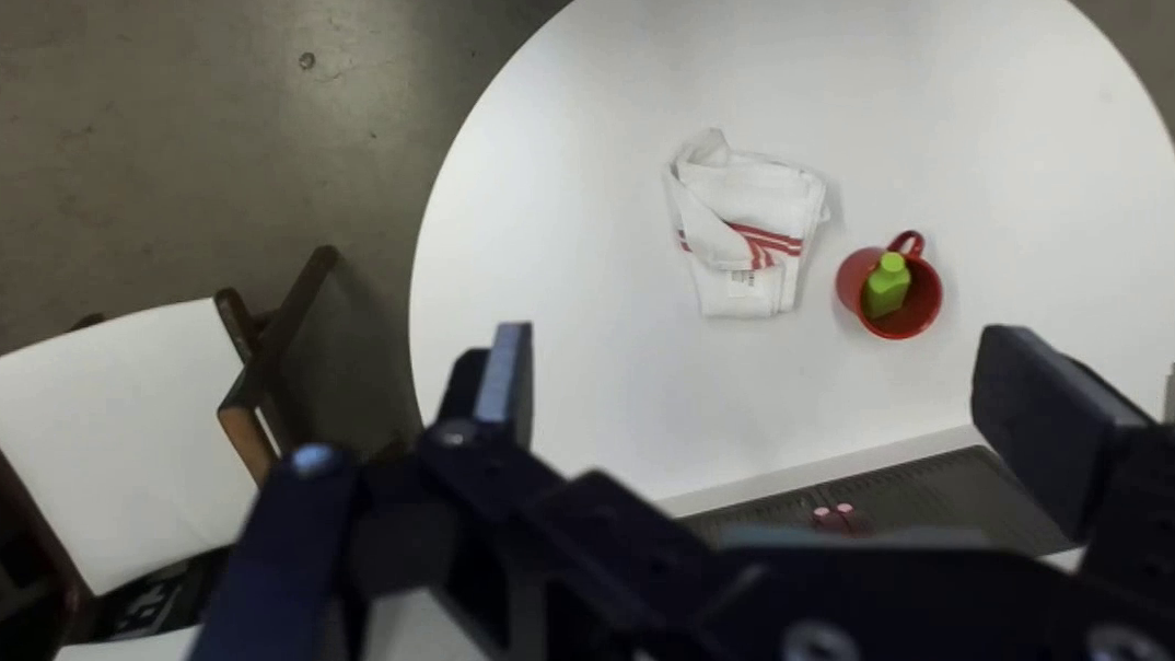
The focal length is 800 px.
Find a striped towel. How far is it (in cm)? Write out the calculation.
Position in the image: (771, 190)
Opposite edges: (702, 312), (763, 155)
Apparent size = √((763 − 702)² + (312 − 155)²) = 168 px
True size ≈ 18.4 cm
Depth = focal length × true size ÷ apparent size = 800 × 18.4 ÷ 168 = 87.6 cm
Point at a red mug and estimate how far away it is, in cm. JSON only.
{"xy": [852, 279], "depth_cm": 86.7}
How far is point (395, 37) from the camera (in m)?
1.61
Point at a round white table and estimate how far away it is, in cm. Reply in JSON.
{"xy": [574, 201], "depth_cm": 87.9}
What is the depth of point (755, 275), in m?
0.86
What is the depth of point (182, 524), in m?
1.35
